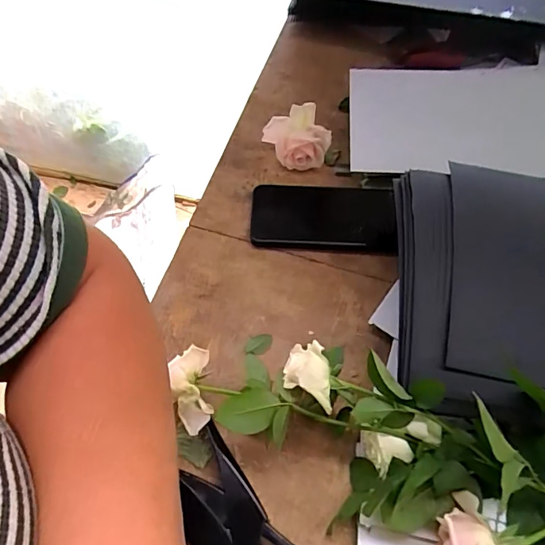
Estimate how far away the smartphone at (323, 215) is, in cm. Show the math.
Edge pixels: (250, 215), (396, 221)
Actual span across the line of sight ≈ 15.0 cm
Apparent span = sqrt((396 - 250)^2 + (221 - 215)^2) = 146 px
Focal length ≈ 460 px
Distance = focal length * actual span / apparent span = 460 * 15.0 / 146 = 47.3 cm
